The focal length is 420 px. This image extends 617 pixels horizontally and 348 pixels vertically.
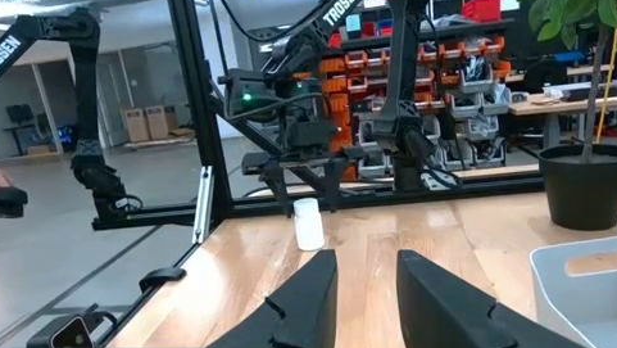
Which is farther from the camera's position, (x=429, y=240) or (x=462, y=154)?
(x=462, y=154)

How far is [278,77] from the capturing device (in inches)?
23.95

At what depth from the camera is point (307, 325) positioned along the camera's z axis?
65mm

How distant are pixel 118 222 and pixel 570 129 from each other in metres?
2.537

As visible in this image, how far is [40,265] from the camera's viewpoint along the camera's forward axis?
3.009m

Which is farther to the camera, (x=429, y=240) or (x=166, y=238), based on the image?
(x=166, y=238)

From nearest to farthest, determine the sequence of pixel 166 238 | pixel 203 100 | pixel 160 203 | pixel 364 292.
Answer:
pixel 364 292, pixel 203 100, pixel 160 203, pixel 166 238

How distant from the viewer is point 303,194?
0.808m

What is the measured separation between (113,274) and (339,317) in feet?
8.704

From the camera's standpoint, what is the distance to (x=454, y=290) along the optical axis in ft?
0.254

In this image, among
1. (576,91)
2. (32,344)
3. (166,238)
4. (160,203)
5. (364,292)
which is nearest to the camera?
(32,344)

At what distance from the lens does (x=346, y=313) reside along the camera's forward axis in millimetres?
436

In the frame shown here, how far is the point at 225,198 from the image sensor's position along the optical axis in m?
0.797

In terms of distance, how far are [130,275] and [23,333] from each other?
64.4cm

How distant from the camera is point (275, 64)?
0.613m

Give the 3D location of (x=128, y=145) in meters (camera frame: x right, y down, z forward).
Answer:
(-2.184, -0.340, 5.150)

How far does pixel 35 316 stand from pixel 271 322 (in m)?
2.771

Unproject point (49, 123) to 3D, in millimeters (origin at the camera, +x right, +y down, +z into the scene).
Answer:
(-3072, -590, 5039)

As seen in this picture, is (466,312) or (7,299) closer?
(466,312)

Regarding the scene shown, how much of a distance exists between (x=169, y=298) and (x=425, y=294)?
50.5 cm

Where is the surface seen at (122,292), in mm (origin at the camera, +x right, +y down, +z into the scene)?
(-1086, 691, 2427)

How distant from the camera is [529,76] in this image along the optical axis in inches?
114.64

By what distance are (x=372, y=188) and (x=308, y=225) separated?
0.244 meters
